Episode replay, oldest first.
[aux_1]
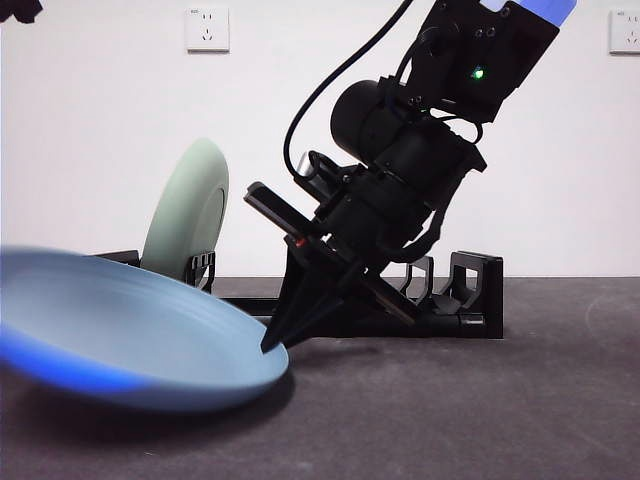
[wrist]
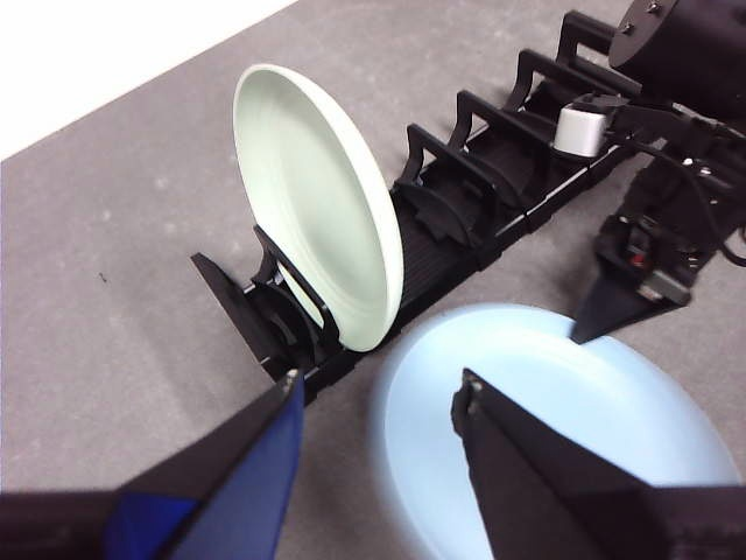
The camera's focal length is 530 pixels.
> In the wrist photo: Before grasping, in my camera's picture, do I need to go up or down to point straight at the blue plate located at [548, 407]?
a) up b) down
b
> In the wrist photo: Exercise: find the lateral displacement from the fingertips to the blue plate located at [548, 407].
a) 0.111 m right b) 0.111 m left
a
